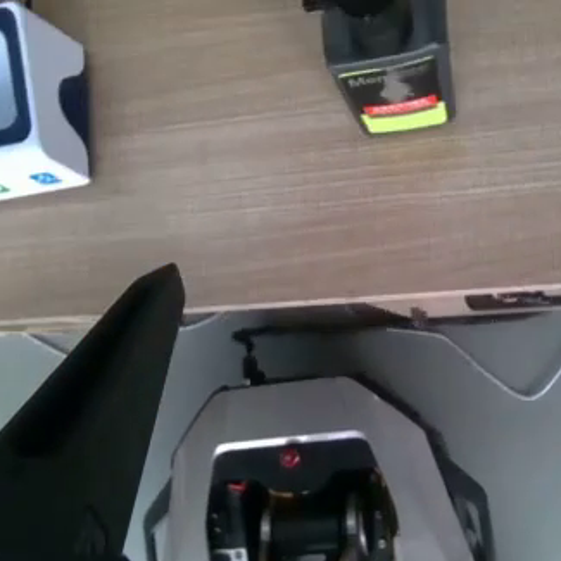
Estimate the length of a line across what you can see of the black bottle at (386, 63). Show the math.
True span: about 6.5 cm
Opposite edges: (329, 68), (449, 58)
Span in pixels = sqrt((449 - 329)^2 + (68 - 58)^2) = 120 px
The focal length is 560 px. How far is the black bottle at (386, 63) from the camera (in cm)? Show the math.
Distance from the camera = focal length * true span / span in pixels = 560 * 6.5 / 120 = 30.3 cm
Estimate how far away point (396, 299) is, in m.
0.381
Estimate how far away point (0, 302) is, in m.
0.430
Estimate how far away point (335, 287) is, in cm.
38.7
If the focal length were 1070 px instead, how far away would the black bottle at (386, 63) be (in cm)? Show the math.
Distance from the camera = focal length * true span / span in pixels = 1070 * 6.5 / 120 = 58.0 cm
